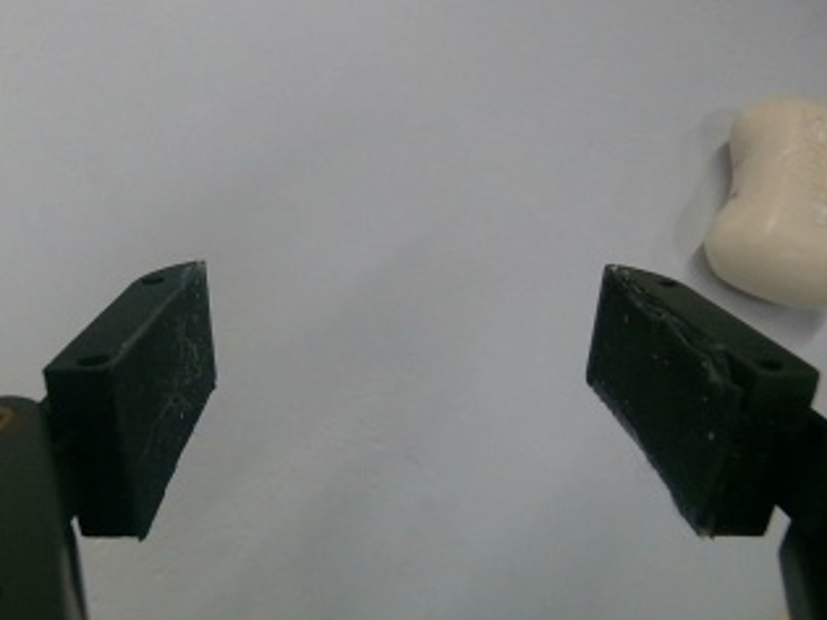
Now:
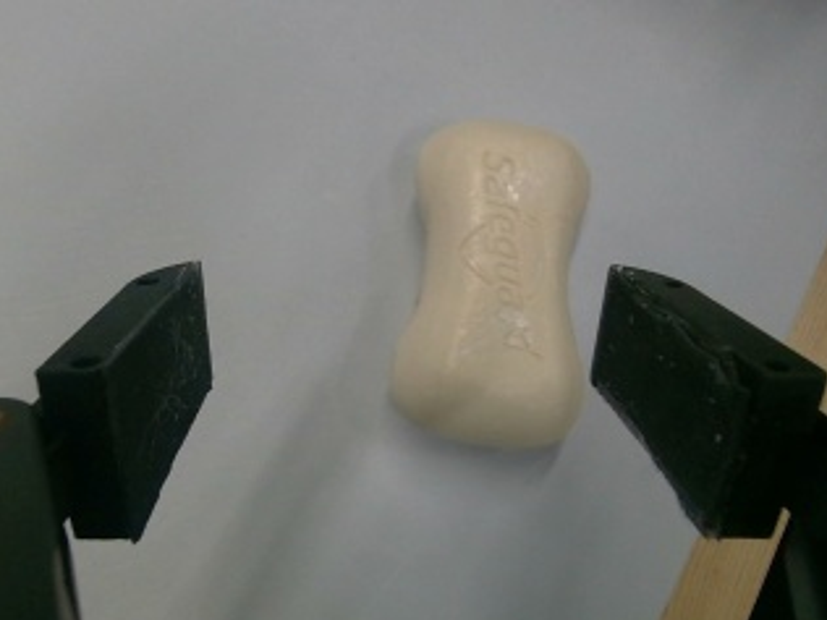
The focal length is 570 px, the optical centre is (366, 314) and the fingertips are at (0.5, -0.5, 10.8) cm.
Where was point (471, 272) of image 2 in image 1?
[788, 176]
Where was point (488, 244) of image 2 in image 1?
[802, 163]
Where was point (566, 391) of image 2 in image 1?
out of view
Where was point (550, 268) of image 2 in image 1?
out of view
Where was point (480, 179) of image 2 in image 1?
[798, 126]
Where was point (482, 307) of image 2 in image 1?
[796, 197]
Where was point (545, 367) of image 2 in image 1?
out of view
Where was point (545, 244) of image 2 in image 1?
out of view
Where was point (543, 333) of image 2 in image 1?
out of view
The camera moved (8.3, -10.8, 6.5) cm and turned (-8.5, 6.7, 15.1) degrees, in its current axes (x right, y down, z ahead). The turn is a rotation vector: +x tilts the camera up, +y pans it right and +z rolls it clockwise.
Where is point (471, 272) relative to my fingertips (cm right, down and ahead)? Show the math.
Match in image 1: (788, 176)
Lens distortion: small
Corrected for the turn = (788, 176) rotated by (8.5, -6.7, -15.1) degrees = (655, -1)
Shift in y = -1 - 272 = -273 px
Pixels from centre = -1 - 314 = -315 px
Depth = (focal length * move down - pixels from centre * move ahead) / shift = (570 * (-10.8) - (-315) * 6.5) / (-273) = (-6156 - (-2047.5)) / (-273) = -4108.5 / (-273) = 15.0 cm
Right of the camera = (x - centre x) * depth / focal length = (471 - 366) * 15.0 / 570 = 2.8 cm
Down from the camera = (y - centre y) * depth / focal length = (272 - 314) * 15.0 / 570 = -1.1 cm
From the fingertips = (right, down, depth) - fingertips = (2.8, -1.1, 15.0) - (0.5, -0.5, 10.8) = (2.3, -0.6, 4.2) cm
Would closing now pinch that exact spot? no
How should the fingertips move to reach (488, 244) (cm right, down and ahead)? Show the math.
Match in image 1: (802, 163)
Lens distortion: small
Corrected for the turn = (802, 163) rotated by (8.5, -6.7, -15.1) degrees = (666, -17)
Shift in y = -17 - 244 = -261 px
Pixels from centre = -17 - 314 = -331 px
Depth = (focal length * move down - pixels from centre * move ahead) / shift = (570 * (-10.8) - (-331) * 6.5) / (-261) = (-6156 - (-2151.5)) / (-261) = -4004.5 / (-261) = 15.3 cm
Right of the camera = (x - centre x) * depth / focal length = (488 - 366) * 15.3 / 570 = 3.3 cm
Down from the camera = (y - centre y) * depth / focal length = (244 - 314) * 15.3 / 570 = -1.9 cm
From the fingertips = (right, down, depth) - fingertips = (3.3, -1.9, 15.3) - (0.5, -0.5, 10.8) = (2.8, -1.4, 4.5) cm
Would closing now pinch that exact spot? no
